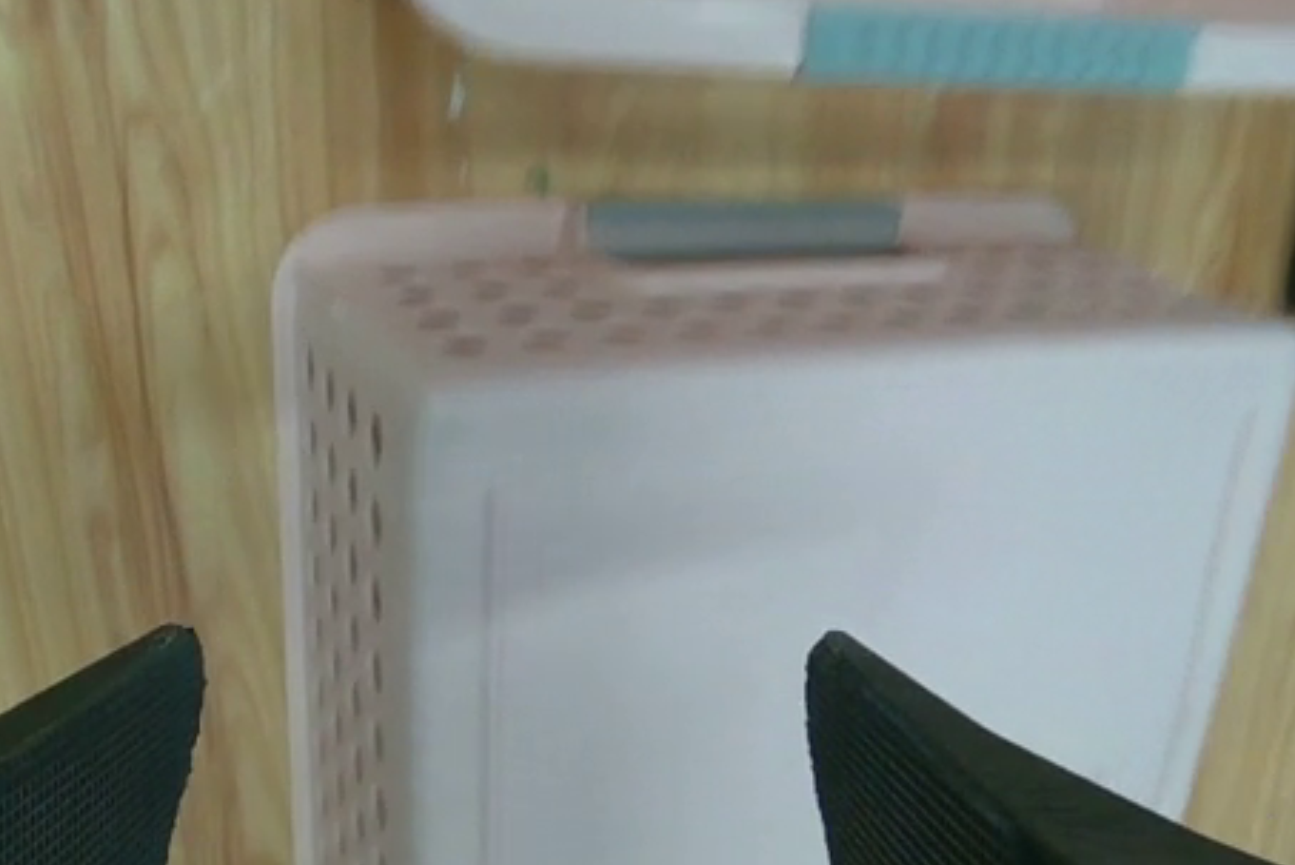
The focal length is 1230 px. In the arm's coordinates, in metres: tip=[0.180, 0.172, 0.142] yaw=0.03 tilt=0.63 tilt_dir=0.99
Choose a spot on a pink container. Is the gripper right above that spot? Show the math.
Pink container: pixel (874, 421)
Going straight down, the gripper lands at: (366, 484)
Offset right in the picture ≈ 0.087 m
Offset up in the picture ≈ 0.006 m
Picture right, in the arm's axes = (cos(yaw), sin(yaw)) = (cos(0.03), sin(0.03)) = (1.000, 0.030)
Picture up, in the arm's axes = (-sin(yaw), cos(yaw)) = (-0.030, 1.000)
Move = offset right × picture right + offset up × picture up = 0.087 × (1.000, 0.030) + 0.006 × (-0.030, 1.000) = (0.087, 0.009) m
Target = tip + move = (0.180, 0.172) + (0.087, 0.009) = (0.267, 0.181) m
Distance to move = √(0.087² + 0.009²) = 0.087 m
Lined up (within 0.02 m)? 0.087 ≥ 0.02, so no
